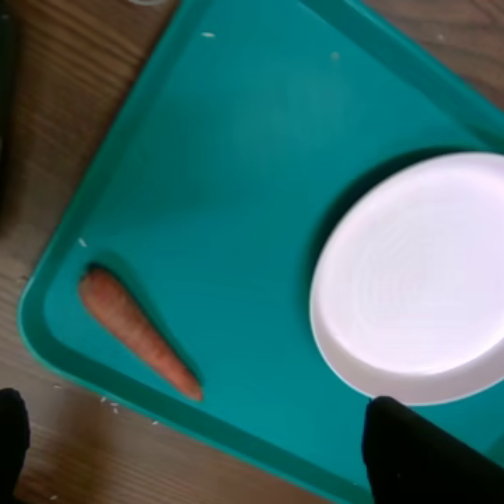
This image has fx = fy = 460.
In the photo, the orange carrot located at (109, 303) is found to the left of the gripper.
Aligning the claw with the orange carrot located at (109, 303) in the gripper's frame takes 56 mm left and 85 mm down.
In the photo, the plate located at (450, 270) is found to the right of the gripper.
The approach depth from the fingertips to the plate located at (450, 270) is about 214 mm.
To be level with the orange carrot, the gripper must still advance 177 mm.
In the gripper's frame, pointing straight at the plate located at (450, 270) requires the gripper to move down.
